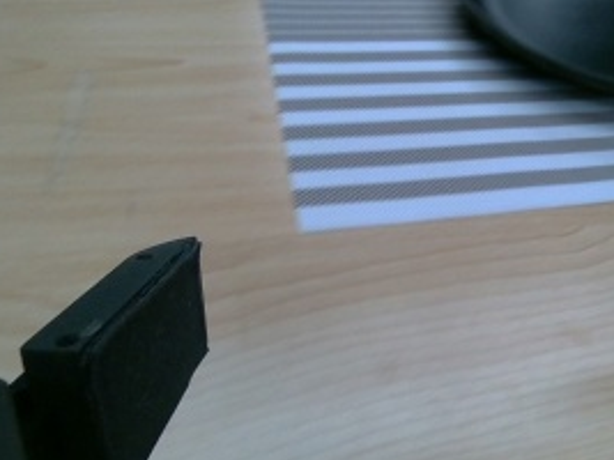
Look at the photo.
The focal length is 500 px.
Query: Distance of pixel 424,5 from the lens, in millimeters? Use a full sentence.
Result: Relative to the camera, pixel 424,5 sits at a depth of 357 mm.
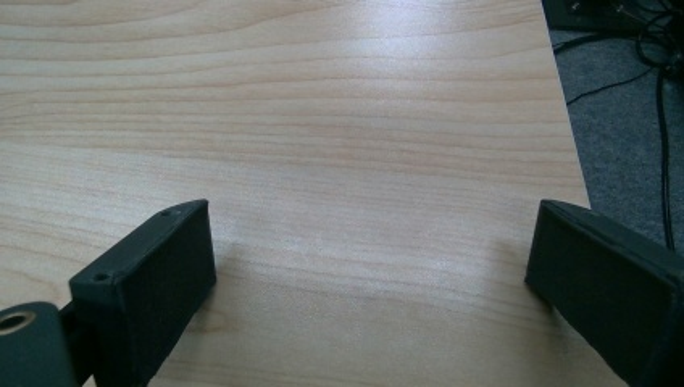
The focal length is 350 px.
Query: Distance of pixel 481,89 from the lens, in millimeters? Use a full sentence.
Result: Relative to the camera, pixel 481,89 sits at a depth of 127 mm.
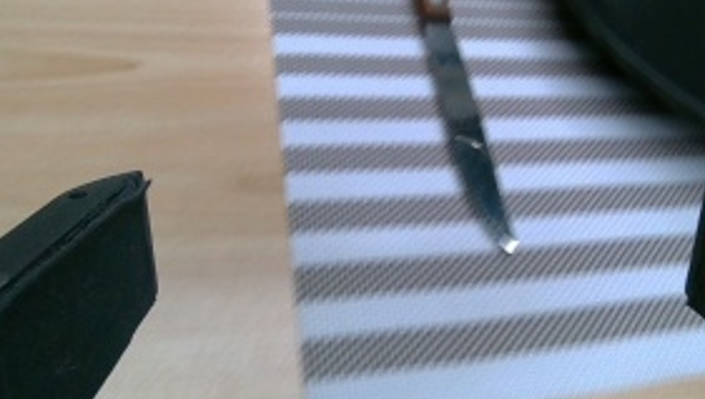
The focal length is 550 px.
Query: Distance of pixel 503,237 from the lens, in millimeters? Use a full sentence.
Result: Relative to the camera, pixel 503,237 sits at a depth of 189 mm.
